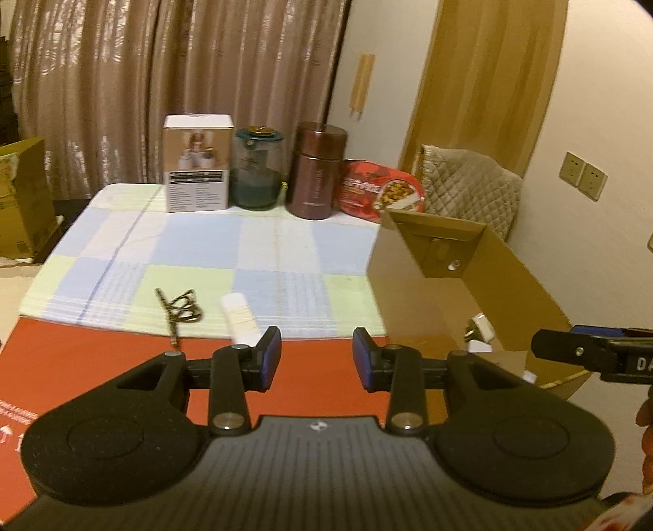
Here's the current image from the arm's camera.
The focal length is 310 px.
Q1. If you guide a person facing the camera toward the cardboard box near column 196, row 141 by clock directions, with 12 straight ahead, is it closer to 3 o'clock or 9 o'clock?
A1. 3 o'clock

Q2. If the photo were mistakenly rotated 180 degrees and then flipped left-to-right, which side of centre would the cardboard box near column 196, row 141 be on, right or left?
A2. left

